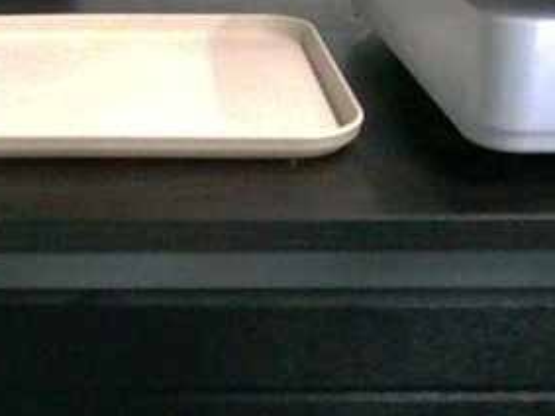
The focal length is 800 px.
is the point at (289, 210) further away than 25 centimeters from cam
yes
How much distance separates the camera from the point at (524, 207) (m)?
~0.333 meters
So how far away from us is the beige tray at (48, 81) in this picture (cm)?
~46.2 centimeters
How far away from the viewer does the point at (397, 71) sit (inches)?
~19.5 inches
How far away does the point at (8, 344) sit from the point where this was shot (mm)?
~323 millimeters
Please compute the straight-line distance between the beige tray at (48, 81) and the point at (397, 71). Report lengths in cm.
~20.8 centimeters
